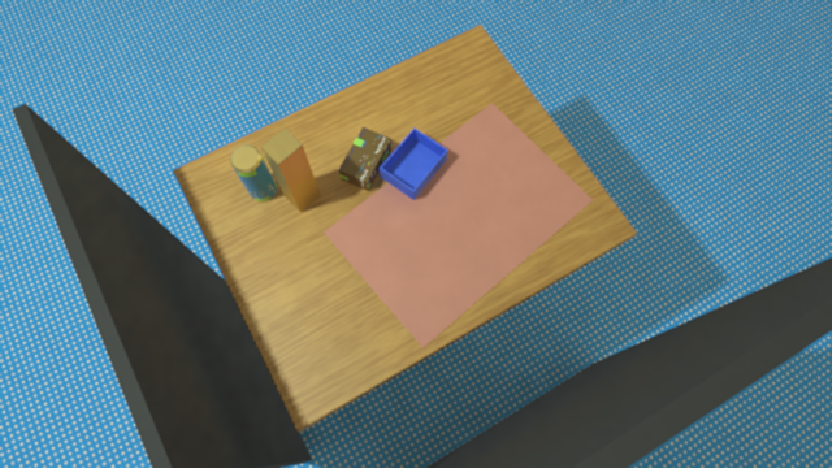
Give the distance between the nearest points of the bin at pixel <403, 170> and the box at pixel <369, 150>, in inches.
0.3 inches.
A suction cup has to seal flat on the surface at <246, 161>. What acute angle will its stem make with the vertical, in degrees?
2°.
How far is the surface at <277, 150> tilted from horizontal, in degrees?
1°.
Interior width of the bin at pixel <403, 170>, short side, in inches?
3.0 inches.
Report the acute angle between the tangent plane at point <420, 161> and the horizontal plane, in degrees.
0°.
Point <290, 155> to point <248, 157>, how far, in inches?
4.4 inches.
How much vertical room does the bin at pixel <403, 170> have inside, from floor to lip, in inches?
1.5 inches.
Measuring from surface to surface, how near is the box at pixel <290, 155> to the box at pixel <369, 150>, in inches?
2.0 inches.
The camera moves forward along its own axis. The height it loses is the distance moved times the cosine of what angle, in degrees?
20°.
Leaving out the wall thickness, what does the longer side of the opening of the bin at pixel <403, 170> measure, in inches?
4.1 inches.
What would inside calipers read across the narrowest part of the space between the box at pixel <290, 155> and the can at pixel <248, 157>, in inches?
0.8 inches.
